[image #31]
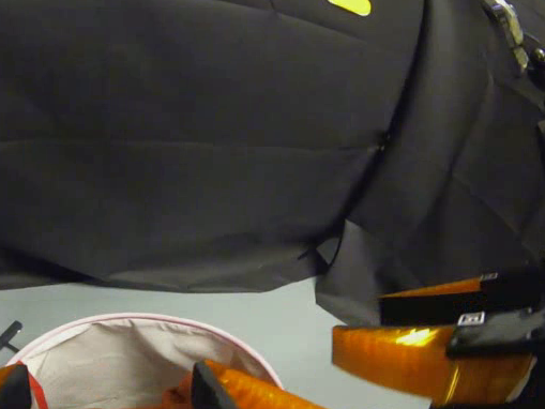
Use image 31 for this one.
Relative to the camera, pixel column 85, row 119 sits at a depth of 20.7 in.
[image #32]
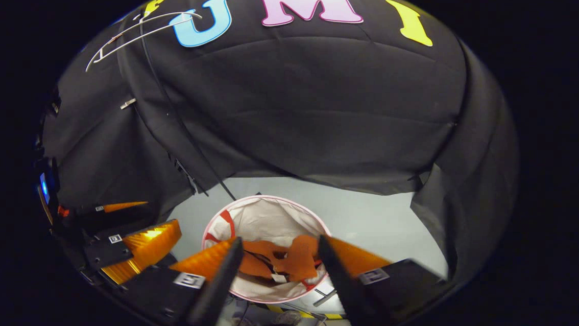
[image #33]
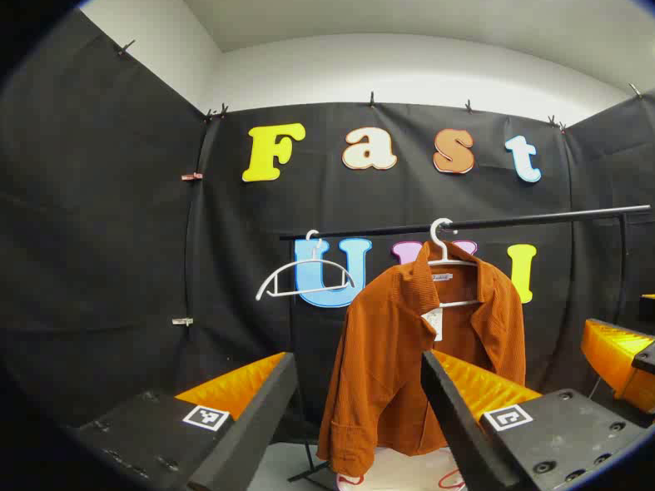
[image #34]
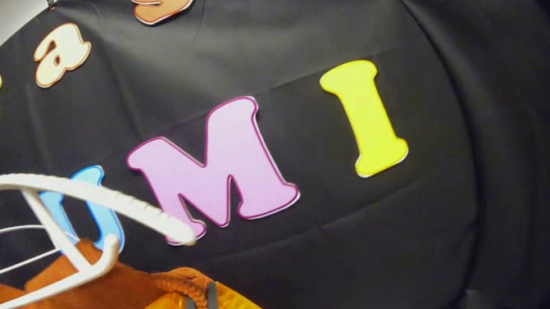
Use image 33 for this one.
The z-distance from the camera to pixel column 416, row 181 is 41.0 in.
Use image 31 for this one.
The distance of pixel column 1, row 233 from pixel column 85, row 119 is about 14.8 in.
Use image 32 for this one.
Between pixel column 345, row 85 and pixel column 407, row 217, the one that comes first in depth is pixel column 345, row 85.
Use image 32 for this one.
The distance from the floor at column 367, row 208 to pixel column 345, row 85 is 31.1 in.
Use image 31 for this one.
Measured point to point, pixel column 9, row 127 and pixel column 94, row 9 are 11.4 in apart.
